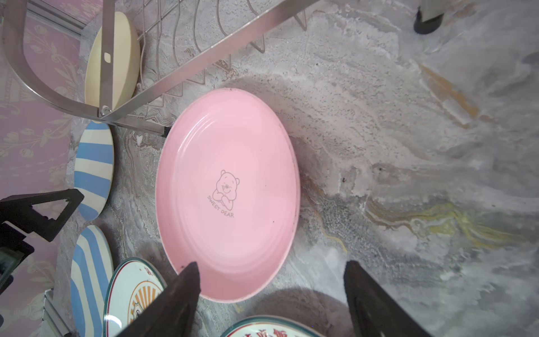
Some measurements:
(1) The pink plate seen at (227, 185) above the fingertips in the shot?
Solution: Yes.
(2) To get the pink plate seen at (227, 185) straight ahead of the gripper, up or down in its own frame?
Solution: Down.
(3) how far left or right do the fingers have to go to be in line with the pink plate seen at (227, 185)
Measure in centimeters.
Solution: Left 4.8 cm.
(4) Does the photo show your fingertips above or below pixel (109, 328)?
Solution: Above.
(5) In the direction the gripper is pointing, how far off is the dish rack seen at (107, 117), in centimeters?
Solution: Approx. 14.6 cm.
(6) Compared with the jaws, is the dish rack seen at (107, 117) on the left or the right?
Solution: Left.
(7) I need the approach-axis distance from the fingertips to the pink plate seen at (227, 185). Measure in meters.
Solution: Approx. 0.126 m.
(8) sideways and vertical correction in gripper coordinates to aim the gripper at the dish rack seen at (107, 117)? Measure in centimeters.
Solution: Left 17.6 cm, up 3.7 cm.
